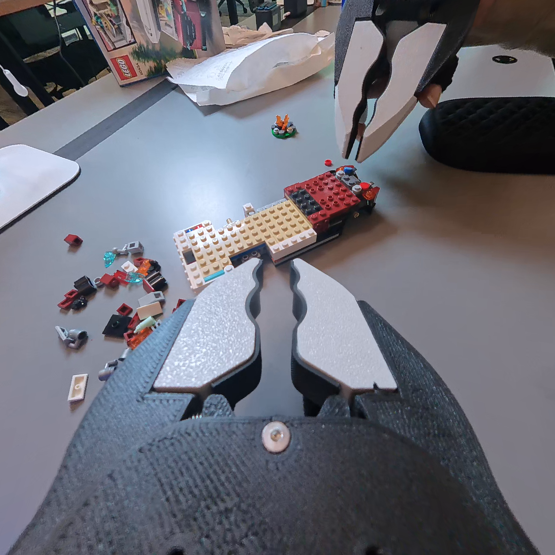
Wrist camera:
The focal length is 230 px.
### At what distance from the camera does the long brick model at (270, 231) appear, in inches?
The long brick model at (270, 231) appears at a camera distance of 7.8 in.

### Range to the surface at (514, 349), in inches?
The scene depth at the surface at (514, 349) is 6.0 in.

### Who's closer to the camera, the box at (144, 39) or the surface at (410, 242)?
Of the box at (144, 39) and the surface at (410, 242), the camera is closer to the surface at (410, 242).

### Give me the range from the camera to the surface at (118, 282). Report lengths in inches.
Seen from the camera, the surface at (118, 282) lies at a depth of 7.9 in.

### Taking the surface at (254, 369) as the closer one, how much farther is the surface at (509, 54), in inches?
From the viewpoint, the surface at (509, 54) is farther than the surface at (254, 369) by approximately 12.5 in.

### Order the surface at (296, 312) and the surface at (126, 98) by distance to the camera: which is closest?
For the surface at (296, 312) versus the surface at (126, 98), closer to the camera is the surface at (296, 312).

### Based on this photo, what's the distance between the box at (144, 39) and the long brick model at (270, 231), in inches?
The real-world distance between the box at (144, 39) and the long brick model at (270, 231) is approximately 19.1 in.

